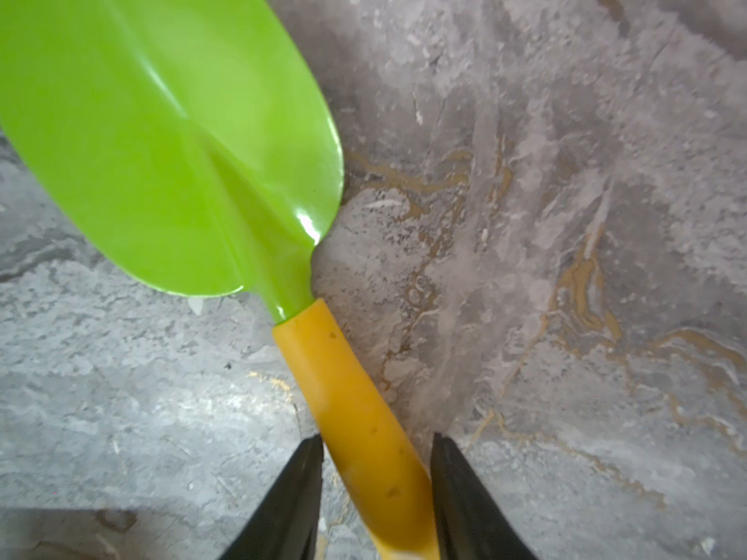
I want to point straight at the green shovel at pixel (159, 109). In my camera view, up or down?
[A] up
[B] down

A

how much do i slide the jaws over and up or down so they're lined up on the yellow handle at pixel (371, 450)
[inches]

Left: 0.1 inches, up: 0.4 inches

How far is the green shovel at pixel (159, 109) in front of your fingers, counting only the direction they point?
[A] 2.7 inches
[B] 1.3 inches

B

Where does the green shovel at pixel (159, 109) sit, left or right, with respect to the gripper?
[A] right
[B] left

B

